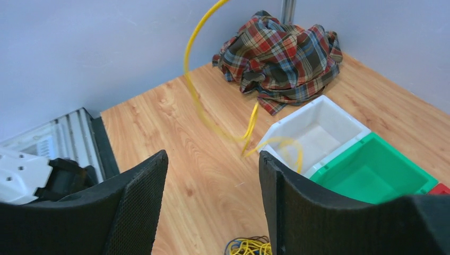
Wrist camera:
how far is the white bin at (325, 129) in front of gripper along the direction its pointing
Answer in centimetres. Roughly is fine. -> The white bin at (325, 129): 25 centimetres.
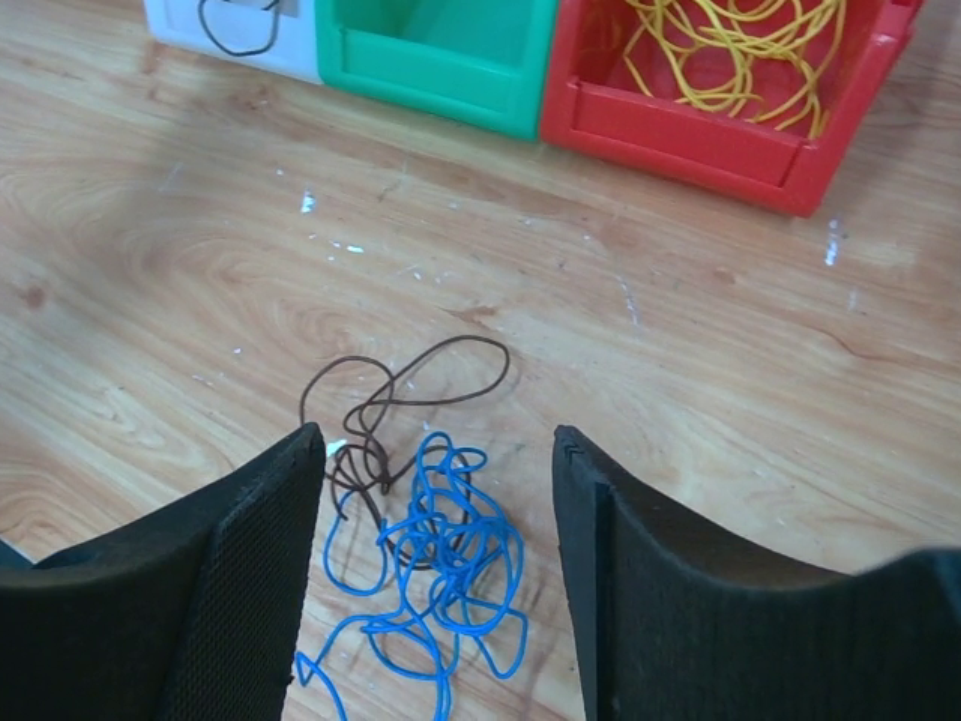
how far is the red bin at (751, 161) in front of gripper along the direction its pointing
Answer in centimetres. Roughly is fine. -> The red bin at (751, 161): 14 centimetres.
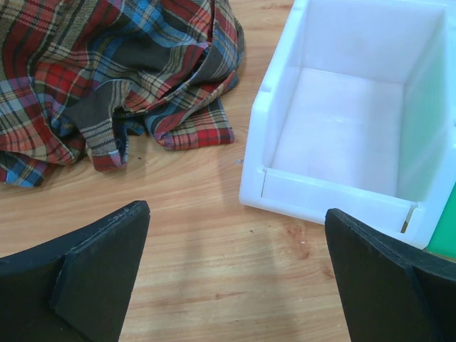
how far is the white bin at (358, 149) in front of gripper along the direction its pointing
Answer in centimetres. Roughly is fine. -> The white bin at (358, 149): 10 centimetres.
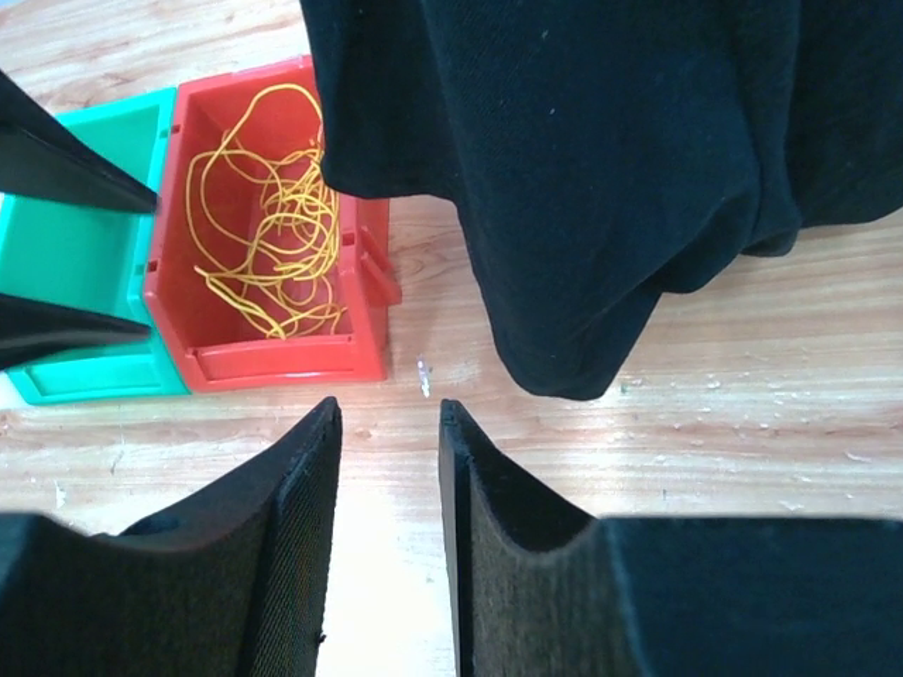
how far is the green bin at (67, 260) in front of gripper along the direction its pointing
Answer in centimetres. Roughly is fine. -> The green bin at (67, 260): 22 centimetres.
